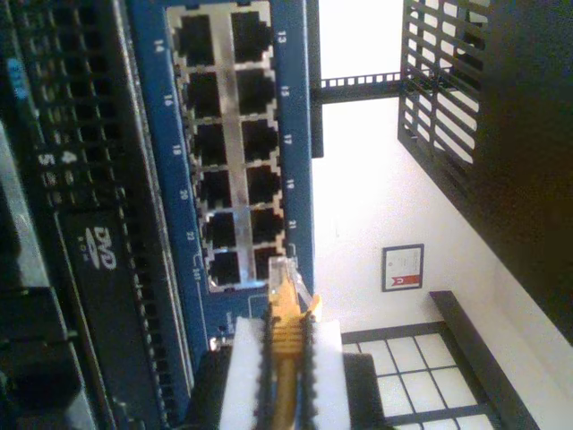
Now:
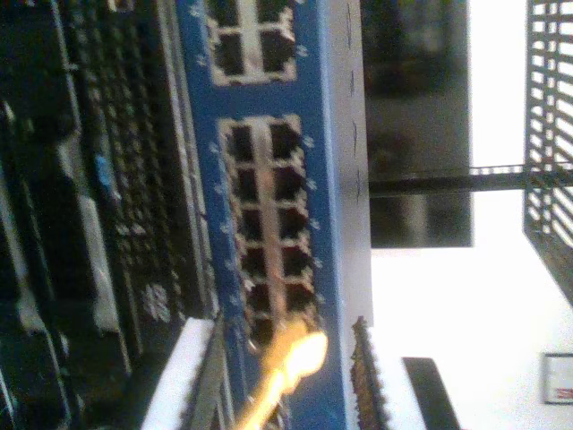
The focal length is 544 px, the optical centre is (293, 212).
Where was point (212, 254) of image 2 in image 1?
[162, 183]
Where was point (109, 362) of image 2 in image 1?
[37, 325]
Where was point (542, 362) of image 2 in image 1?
[381, 256]
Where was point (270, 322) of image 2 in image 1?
[234, 254]
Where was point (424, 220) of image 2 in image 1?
hidden
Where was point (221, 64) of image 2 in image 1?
out of view
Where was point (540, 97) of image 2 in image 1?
[415, 0]
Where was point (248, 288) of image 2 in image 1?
[206, 220]
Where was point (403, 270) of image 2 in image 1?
hidden
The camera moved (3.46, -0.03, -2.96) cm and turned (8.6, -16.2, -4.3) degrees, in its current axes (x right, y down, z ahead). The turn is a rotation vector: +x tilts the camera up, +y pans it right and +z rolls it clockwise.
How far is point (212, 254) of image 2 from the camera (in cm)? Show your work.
In image 1: (162, 183)
Lens distortion: small
Corrected for the turn = (162, 183) rotated by (-8.6, 16.2, 4.3) degrees = (318, 261)
Disparity in x = 318 - 212 = 106 px
Pixels from centre = 318 - 293 = 25 px
Depth = (focal length * move right - pixels from centre * move ahead) / disparity = (544 * 3.46 - 25 * (-2.96)) / 106 = (1882.24 - (-74)) / 106 = 1956.24 / 106 = 18.5 cm
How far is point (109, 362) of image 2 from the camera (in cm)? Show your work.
In image 1: (37, 325)
Lens distortion: small
Corrected for the turn = (37, 325) rotated by (-8.6, 16.2, 4.3) degrees = (191, 386)
Disparity in x = 191 - 109 = 82 px
Pixels from centre = 191 - 293 = -102 px
Depth = (focal length * move right - pixels from centre * move ahead) / disparity = (544 * 3.46 - (-102) * (-2.96)) / 82 = (1882.24 - 301.92) / 82 = 1580.32 / 82 = 19.3 cm
